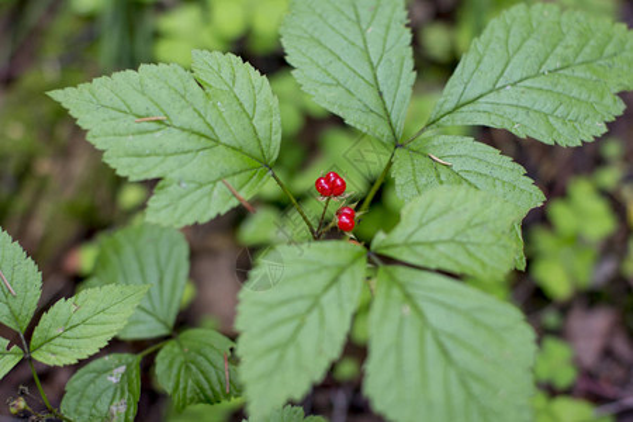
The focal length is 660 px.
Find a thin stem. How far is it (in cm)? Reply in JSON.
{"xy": [294, 203], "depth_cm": 18.3}
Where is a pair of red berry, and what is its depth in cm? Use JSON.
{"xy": [336, 190], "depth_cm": 19.0}
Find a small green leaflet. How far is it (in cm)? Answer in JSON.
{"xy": [183, 132], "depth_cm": 18.2}
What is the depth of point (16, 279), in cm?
18.7
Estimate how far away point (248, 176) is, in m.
0.186
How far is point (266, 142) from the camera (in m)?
0.189
